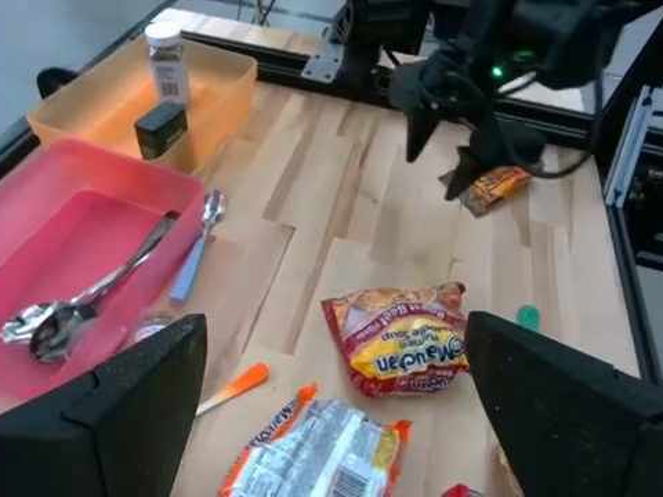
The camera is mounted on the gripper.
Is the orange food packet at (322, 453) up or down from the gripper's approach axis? down
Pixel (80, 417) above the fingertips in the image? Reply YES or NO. NO
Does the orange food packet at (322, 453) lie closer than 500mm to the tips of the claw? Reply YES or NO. YES
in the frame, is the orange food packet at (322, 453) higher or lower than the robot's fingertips lower
